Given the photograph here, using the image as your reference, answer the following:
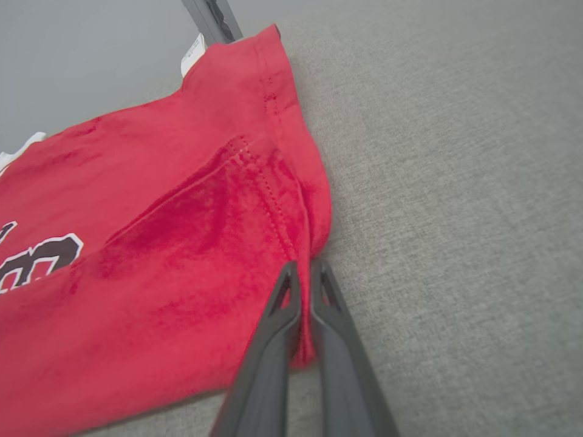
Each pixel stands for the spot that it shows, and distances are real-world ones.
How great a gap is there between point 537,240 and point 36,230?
258mm

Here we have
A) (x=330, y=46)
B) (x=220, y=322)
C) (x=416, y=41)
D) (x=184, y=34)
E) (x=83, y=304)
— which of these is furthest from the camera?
(x=184, y=34)

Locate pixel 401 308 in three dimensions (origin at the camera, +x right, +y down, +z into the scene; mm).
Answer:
(35, 28, 91)

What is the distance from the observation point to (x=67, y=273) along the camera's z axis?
0.14 metres

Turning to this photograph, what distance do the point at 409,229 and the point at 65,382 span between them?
0.471ft

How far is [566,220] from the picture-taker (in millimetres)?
90

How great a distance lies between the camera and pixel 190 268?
121 mm

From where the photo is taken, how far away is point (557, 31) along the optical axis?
145 millimetres

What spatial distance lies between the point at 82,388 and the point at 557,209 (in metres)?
0.18

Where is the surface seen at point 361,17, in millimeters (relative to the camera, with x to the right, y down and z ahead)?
(51, -146, 226)

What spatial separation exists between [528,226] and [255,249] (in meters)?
0.09

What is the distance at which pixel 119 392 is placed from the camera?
0.339 ft

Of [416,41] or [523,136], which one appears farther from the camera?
[416,41]

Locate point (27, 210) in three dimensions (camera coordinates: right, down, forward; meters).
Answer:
(-0.185, -0.005, 0.212)

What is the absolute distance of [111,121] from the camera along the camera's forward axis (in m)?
0.24

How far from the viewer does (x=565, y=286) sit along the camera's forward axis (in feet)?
0.26

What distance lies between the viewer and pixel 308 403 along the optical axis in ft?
0.28

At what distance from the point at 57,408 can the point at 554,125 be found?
21.8 centimetres

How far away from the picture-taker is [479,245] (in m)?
0.09

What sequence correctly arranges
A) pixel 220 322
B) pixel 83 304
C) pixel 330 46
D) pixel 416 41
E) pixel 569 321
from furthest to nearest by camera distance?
1. pixel 330 46
2. pixel 416 41
3. pixel 83 304
4. pixel 220 322
5. pixel 569 321

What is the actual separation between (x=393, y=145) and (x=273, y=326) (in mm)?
96

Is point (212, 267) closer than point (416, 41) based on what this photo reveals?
Yes
